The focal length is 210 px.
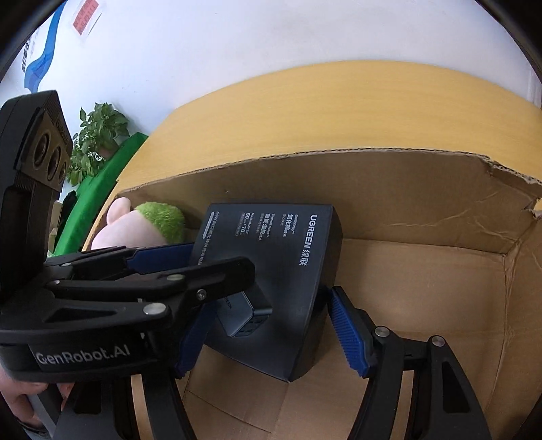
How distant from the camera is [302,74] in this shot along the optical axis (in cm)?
37.9

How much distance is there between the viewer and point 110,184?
2.661 ft

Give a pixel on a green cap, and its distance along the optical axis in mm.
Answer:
(165, 219), 178 mm

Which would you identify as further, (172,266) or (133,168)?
(133,168)

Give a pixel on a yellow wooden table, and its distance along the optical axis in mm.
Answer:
(339, 111), 250 mm

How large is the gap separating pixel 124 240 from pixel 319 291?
0.159 meters

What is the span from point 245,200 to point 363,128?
0.605ft

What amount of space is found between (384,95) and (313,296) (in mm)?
328

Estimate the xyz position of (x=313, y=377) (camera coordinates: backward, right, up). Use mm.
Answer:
(-111, 28, -93)

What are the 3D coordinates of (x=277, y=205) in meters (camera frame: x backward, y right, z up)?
(-0.131, 0.004, 0.018)

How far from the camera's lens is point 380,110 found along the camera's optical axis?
22.3 cm

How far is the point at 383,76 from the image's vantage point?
272 mm

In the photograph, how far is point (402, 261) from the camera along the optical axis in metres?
0.124

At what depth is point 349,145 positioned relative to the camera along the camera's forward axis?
20.8 centimetres

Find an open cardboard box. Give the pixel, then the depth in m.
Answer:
[423, 270], 0.114 m

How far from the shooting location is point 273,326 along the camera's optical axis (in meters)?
0.105

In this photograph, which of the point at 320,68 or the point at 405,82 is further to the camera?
the point at 320,68

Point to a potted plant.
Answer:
[98, 135]

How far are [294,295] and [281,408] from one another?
0.287 feet

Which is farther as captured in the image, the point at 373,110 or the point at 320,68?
the point at 320,68

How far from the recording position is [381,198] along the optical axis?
0.341 ft
